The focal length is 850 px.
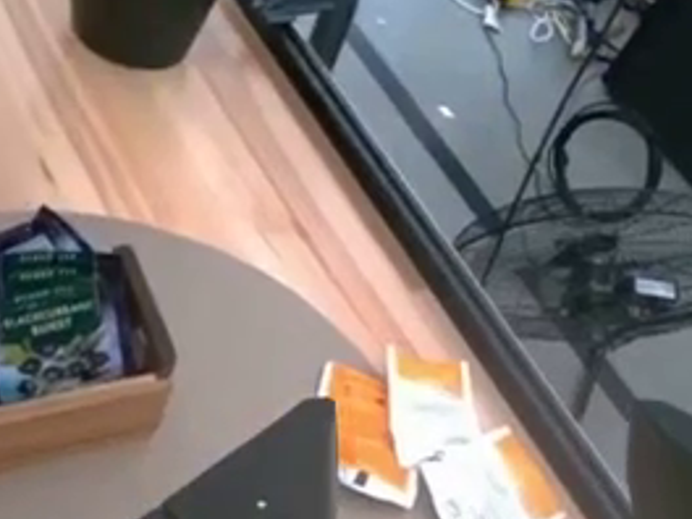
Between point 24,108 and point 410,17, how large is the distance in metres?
2.090

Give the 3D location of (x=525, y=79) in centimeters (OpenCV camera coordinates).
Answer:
(53.6, -52.9, 250.3)

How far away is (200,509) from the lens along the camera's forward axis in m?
0.073

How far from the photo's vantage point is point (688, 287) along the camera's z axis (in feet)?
4.474

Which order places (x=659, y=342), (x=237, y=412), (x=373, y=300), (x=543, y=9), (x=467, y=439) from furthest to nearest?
(x=543, y=9)
(x=659, y=342)
(x=373, y=300)
(x=467, y=439)
(x=237, y=412)

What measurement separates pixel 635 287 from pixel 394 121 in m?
0.992

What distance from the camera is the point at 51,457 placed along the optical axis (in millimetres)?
407

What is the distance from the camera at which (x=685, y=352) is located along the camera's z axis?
76.75 inches

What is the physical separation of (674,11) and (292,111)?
2003 mm

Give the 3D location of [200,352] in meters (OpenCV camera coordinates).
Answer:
(-0.079, 0.052, 0.476)

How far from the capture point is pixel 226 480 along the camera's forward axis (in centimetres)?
7.9

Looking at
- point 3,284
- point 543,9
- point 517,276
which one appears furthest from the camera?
point 543,9

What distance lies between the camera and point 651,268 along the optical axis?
4.387 feet

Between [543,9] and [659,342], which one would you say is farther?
[543,9]

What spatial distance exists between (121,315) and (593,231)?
3.788ft

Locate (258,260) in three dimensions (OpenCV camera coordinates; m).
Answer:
(-0.053, 0.002, 0.536)

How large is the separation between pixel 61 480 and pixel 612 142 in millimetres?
2234

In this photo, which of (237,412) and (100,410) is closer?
(100,410)

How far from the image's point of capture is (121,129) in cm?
56.6

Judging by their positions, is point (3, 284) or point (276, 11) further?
point (276, 11)

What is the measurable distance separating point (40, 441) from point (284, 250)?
0.206m

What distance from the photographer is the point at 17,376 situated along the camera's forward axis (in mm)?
382

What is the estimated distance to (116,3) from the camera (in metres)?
0.562
